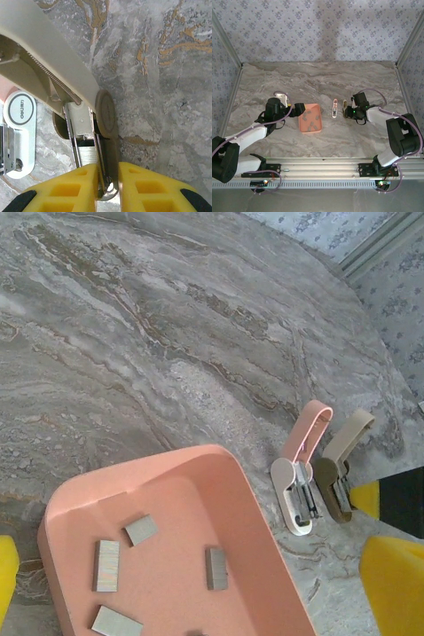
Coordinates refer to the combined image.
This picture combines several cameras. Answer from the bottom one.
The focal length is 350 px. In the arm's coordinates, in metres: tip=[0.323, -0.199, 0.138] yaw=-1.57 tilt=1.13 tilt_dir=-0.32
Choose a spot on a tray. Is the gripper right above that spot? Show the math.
Tray: pixel (73, 505)
Going straight down, the gripper lands at: (59, 602)
Error right in the image ≈ -0.005 m, after correcting for the viewing angle (in raw pixels, the point is right of the landing spot)
Error up in the image ≈ 0.048 m
Image right, in the arm's axes = (cos(yaw), sin(yaw)) = (cos(-1.57), sin(-1.57)) = (0.001, -1.000)
Image up, in the arm's axes = (-sin(yaw), cos(yaw)) = (1.000, 0.001)
Move = error right × image right + error up × image up = -0.005 × (0.001, -1.000) + 0.048 × (1.000, 0.001) = (0.048, 0.005) m
New position = tip + move = (0.323, -0.199) + (0.048, 0.005) = (0.371, -0.194) m
Distance to move = √(0.048² + 0.005²) = 0.048 m
Lined up (within 0.02 m)? 0.048 ≥ 0.02, so no
